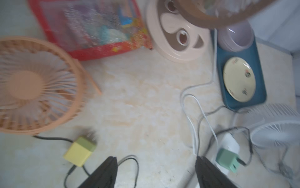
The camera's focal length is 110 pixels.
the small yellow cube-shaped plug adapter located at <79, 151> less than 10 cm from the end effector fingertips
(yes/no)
No

